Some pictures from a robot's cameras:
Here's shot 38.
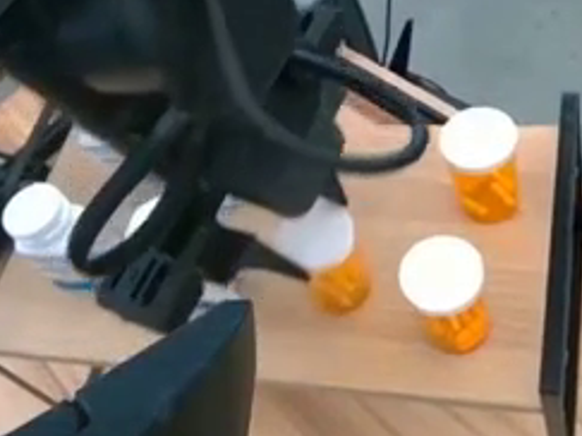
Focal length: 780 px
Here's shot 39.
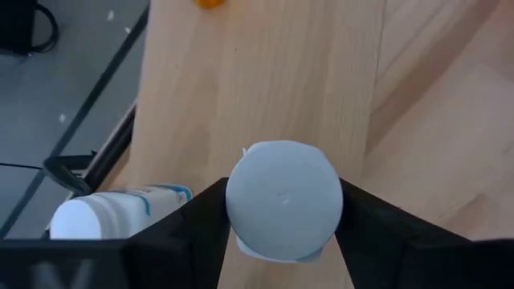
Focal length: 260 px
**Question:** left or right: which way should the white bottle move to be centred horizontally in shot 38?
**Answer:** right

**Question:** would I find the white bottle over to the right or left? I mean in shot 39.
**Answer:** left

